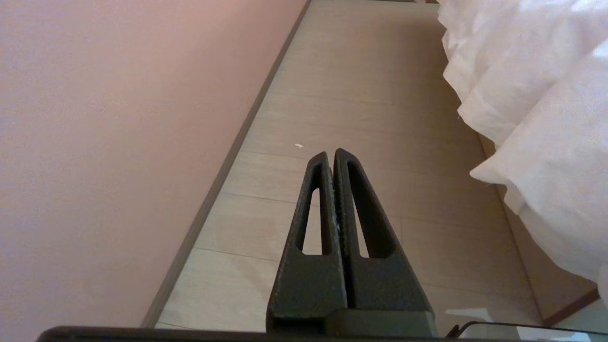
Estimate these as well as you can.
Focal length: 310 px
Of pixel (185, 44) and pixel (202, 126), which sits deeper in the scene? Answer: pixel (202, 126)
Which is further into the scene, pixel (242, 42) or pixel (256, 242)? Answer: pixel (242, 42)
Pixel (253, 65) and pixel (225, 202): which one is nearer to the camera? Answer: pixel (225, 202)
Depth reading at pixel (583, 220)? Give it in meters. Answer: 0.420
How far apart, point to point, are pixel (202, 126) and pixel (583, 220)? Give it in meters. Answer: 0.797
